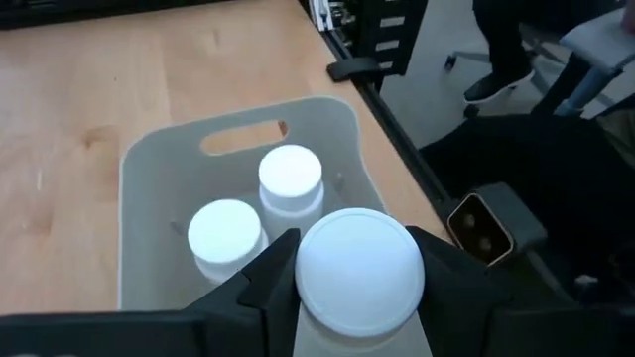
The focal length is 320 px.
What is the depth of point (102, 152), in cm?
27.8
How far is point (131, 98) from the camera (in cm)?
31.8
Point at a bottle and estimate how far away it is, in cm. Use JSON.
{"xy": [290, 169], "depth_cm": 18.0}
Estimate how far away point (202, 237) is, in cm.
15.4
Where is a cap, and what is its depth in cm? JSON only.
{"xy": [360, 277], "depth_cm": 8.2}
